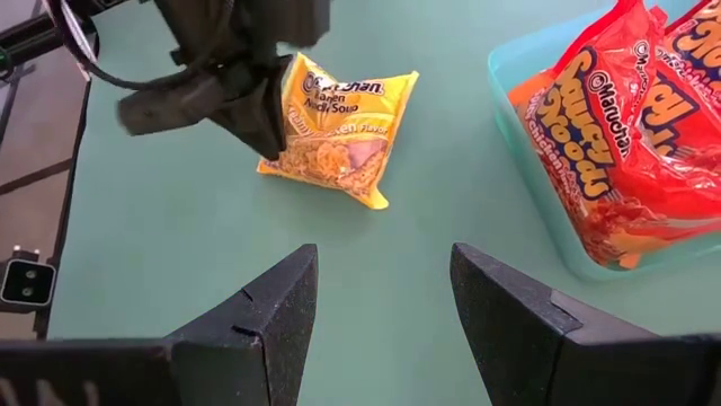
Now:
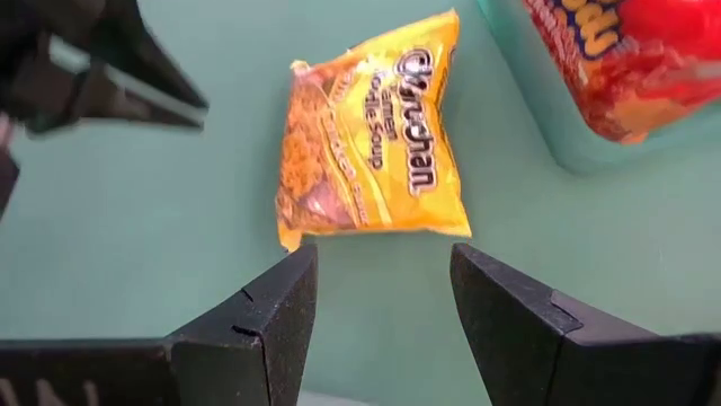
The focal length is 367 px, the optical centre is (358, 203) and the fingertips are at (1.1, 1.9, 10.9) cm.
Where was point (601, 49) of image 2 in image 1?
[596, 193]
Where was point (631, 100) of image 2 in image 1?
[622, 234]
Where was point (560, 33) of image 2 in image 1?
[565, 173]
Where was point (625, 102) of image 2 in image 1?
[618, 234]
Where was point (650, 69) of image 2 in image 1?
[633, 217]
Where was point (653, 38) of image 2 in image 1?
[633, 196]
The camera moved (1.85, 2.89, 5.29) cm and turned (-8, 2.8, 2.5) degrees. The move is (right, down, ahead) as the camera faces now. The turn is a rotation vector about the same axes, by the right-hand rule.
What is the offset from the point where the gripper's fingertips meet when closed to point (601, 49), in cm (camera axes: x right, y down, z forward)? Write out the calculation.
In image 1: (596, 193)
Lens distortion: small
Corrected for the turn = (596, 193) rotated by (8, -2.8, -2.5) degrees = (573, 132)
Parallax in y = 132 - 49 = 83 px
Pixels from centre = 132 - 203 = -71 px
Depth = (focal length * move down - pixels from centre * move ahead) / parallax = (367 * 2.89 - (-71) * 5.29) / 83 = (1060.63 - (-375.59)) / 83 = 1436.22 / 83 = 17.3 cm
Right of the camera ~ 11.6 cm
Down from the camera ~ -7.4 cm
Offset = (right, down, depth) - fingertips = (11.6, -7.4, 17.3) - (1.1, 1.9, 10.9) = (10.5, -9.3, 6.4) cm
Is that point where the fingertips would close? no
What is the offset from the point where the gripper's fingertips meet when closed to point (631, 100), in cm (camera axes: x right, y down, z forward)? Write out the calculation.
In image 1: (622, 234)
Lens distortion: small
Corrected for the turn = (622, 234) rotated by (8, -2.8, -2.5) degrees = (596, 172)
Parallax in y = 172 - 100 = 72 px
Pixels from centre = 172 - 203 = -31 px
Depth = (focal length * move down - pixels from centre * move ahead) / parallax = (367 * 2.89 - (-31) * 5.29) / 72 = (1060.63 - (-163.99)) / 72 = 1224.62 / 72 = 17.0 cm
Right of the camera = (x - centre x) * depth / focal length = (631 - 358) * 17.0 / 367 = 12.6 cm
Down from the camera = (y - centre y) * depth / focal length = (100 - 203) * 17.0 / 367 = -4.8 cm
Offset = (right, down, depth) - fingertips = (12.6, -4.8, 17.0) - (1.1, 1.9, 10.9) = (11.5, -6.7, 6.1) cm
Is that point where the fingertips would close? no
